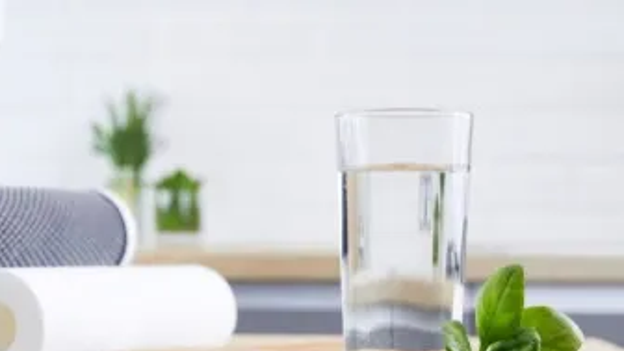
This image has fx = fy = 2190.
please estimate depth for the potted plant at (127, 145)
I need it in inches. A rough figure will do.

106 inches

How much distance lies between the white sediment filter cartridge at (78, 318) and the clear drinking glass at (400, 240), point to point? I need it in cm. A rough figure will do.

19 centimetres

